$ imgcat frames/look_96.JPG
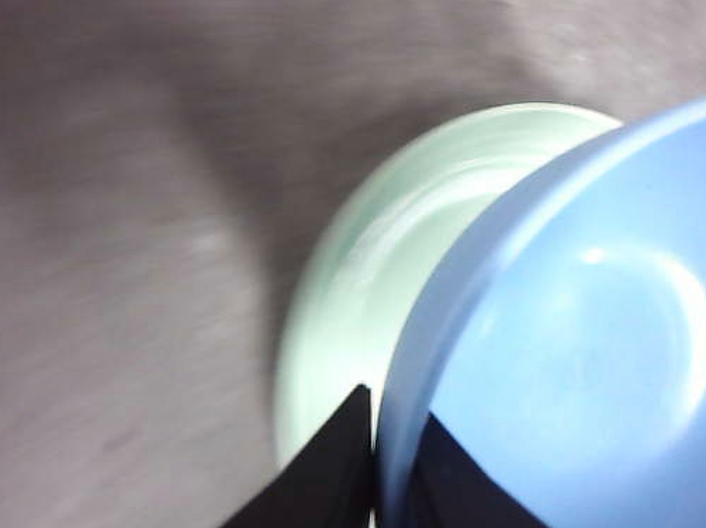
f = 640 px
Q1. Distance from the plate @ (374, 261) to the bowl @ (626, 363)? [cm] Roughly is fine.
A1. About 9 cm, straight-line.

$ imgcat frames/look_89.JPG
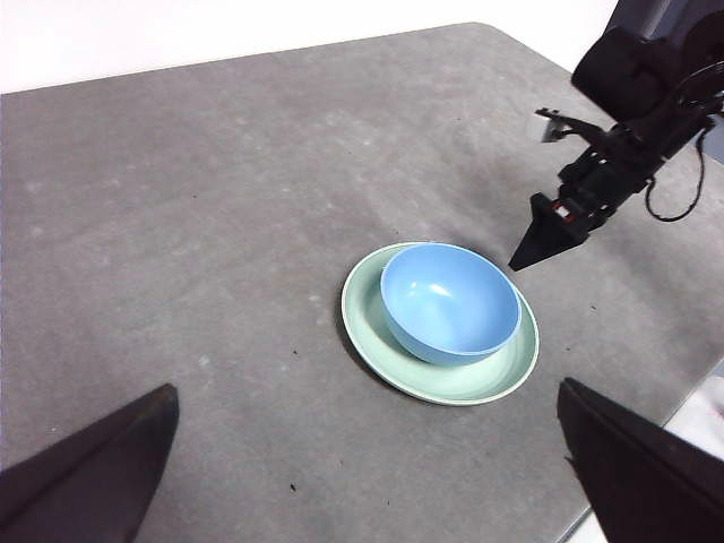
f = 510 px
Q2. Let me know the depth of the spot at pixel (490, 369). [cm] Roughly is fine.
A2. Its depth is about 50 cm.

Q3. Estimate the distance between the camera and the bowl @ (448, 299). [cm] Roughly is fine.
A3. Somewhere near 54 cm.

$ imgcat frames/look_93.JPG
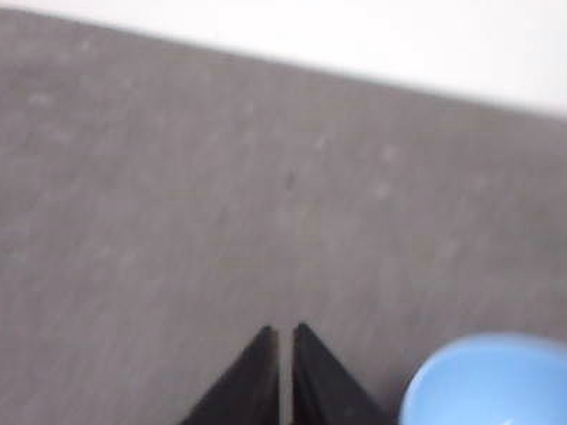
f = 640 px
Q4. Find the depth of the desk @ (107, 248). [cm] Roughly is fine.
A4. The depth is 38 cm.

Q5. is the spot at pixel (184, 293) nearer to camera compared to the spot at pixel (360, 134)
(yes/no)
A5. Yes.

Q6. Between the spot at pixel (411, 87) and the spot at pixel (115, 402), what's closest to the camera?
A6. The spot at pixel (115, 402) sits closer.

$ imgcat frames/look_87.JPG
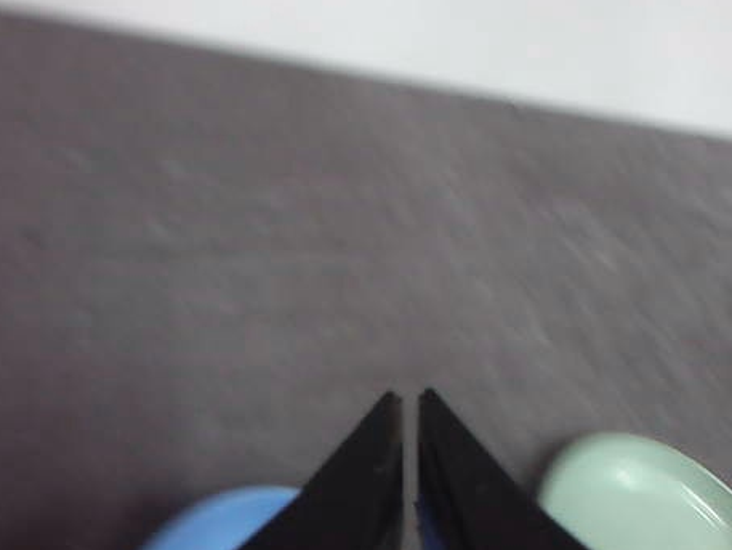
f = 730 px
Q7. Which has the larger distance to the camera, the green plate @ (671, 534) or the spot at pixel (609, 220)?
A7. The more distant is the spot at pixel (609, 220).

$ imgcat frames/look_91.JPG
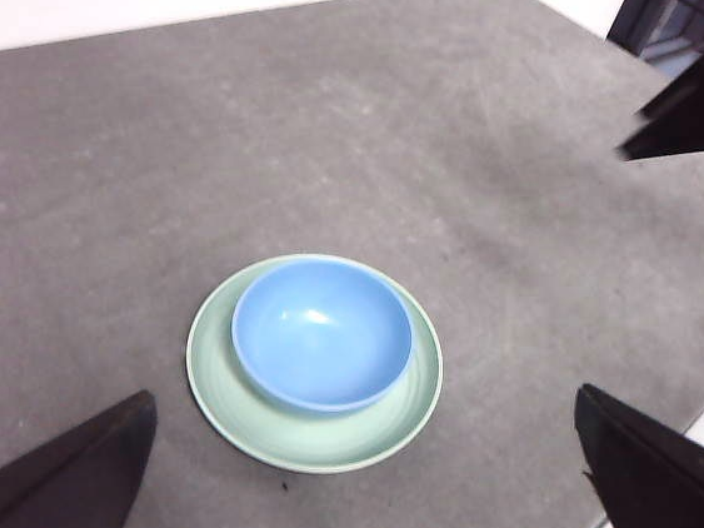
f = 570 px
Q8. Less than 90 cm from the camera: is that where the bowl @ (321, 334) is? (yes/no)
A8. Yes.

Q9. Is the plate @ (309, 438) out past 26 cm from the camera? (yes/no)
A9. Yes.

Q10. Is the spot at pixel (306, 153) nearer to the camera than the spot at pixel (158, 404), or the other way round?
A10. Looks like the spot at pixel (158, 404).

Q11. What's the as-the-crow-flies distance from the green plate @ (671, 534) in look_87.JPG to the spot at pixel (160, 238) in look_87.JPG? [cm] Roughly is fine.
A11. Just about 40 cm.

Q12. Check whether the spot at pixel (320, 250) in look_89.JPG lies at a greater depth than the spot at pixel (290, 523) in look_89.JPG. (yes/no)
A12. Yes.

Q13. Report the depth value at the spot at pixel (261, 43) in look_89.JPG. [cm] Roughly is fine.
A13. 85 cm, roughly.

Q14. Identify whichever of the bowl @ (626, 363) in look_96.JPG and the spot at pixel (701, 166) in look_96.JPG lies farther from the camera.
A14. I'd go with the bowl @ (626, 363) in look_96.JPG.

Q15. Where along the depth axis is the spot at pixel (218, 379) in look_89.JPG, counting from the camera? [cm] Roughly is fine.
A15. About 44 cm.

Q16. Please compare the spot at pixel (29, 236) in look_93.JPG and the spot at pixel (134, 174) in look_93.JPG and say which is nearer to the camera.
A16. The spot at pixel (29, 236) in look_93.JPG is nearer.

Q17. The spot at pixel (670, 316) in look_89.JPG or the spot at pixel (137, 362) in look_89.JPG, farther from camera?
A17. The spot at pixel (670, 316) in look_89.JPG is further away.

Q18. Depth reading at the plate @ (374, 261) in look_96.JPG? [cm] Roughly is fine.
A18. Somewhere near 23 cm.

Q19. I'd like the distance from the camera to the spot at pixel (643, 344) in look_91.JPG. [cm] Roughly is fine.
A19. Roughly 54 cm.

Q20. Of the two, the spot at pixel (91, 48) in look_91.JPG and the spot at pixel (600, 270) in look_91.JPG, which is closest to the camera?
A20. The spot at pixel (600, 270) in look_91.JPG is the nearer one.

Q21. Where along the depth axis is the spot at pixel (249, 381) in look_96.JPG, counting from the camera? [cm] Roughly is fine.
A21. It's roughly 23 cm from the lens.

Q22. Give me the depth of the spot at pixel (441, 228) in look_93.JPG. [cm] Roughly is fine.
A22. 49 cm.

